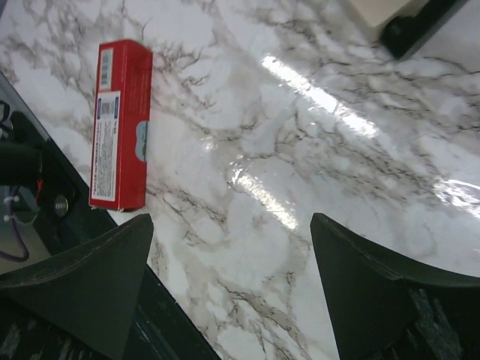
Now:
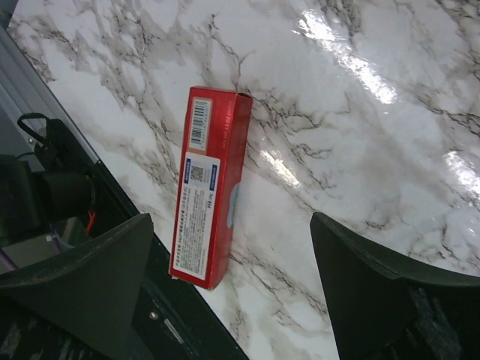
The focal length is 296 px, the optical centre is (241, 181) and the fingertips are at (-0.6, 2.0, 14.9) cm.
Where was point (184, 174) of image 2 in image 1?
[97, 112]
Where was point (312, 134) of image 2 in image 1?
[194, 67]
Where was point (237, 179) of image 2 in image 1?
[143, 117]
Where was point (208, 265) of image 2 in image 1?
[116, 186]
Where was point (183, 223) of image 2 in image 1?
[97, 154]
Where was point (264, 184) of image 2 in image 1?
[166, 118]
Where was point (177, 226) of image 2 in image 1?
[93, 158]
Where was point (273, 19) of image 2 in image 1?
out of view
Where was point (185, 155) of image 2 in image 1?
[97, 96]
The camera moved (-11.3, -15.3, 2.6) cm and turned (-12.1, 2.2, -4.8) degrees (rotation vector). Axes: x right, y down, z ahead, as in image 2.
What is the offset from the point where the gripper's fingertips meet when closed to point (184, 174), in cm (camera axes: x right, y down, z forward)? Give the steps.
Same point in image 1: (97, 112)
Lens distortion: small
Corrected for the turn = (97, 112) rotated by (12.1, -2.2, 4.8) degrees = (80, 25)
Shift in y = 25 - 174 = -149 px
Pixels from centre = 25 - 181 = -156 px
Depth = (focal length * move down - pixels from centre * move ahead) / shift = (296 * (-15.3) - (-156) * 2.6) / (-149) = (-4528.8 - (-405.6)) / (-149) = -4123.2 / (-149) = 27.7 cm
Right of the camera = (x - centre x) * depth / focal length = (184 - 241) * 27.7 / 296 = -5.3 cm
Down from the camera = (y - centre y) * depth / focal length = (174 - 181) * 27.7 / 296 = -0.7 cm
From the fingertips = (right, down, depth) - fingertips = (-5.3, -0.7, 27.7) - (-0.6, 2.0, 14.9) = (-4.7, -2.7, 12.8) cm
Between the fingers? no
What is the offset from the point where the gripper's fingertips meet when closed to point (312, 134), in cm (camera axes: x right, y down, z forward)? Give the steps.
Same point in image 1: (194, 67)
Lens distortion: small
Corrected for the turn = (194, 67) rotated by (12.1, -2.2, 4.8) degrees = (190, -18)
Shift in y = -18 - 134 = -152 px
Pixels from centre = -18 - 181 = -199 px
Depth = (focal length * move down - pixels from centre * move ahead) / shift = (296 * (-15.3) - (-199) * 2.6) / (-152) = (-4528.8 - (-517.4)) / (-152) = -4011.4 / (-152) = 26.4 cm
Right of the camera = (x - centre x) * depth / focal length = (312 - 241) * 26.4 / 296 = 6.3 cm
Down from the camera = (y - centre y) * depth / focal length = (134 - 181) * 26.4 / 296 = -4.2 cm
From the fingertips = (right, down, depth) - fingertips = (6.3, -4.2, 26.4) - (-0.6, 2.0, 14.9) = (6.9, -6.2, 11.5) cm
Between the fingers? no
